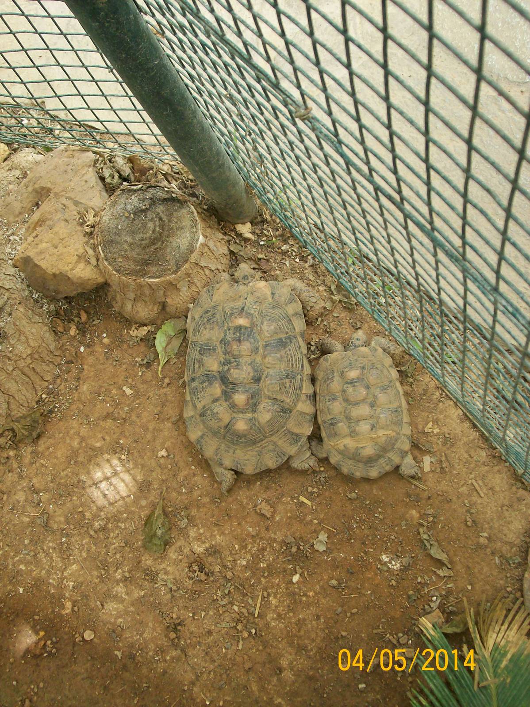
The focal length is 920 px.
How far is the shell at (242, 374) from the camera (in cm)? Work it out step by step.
Endpoints: (247, 274), (247, 474)
True size ≈ 27.9 cm
Size in pixels = 474 − 274 = 200 px
Distance = focal length × true size / size in pixels = 920 × 27.9 / 200 = 128.3 cm
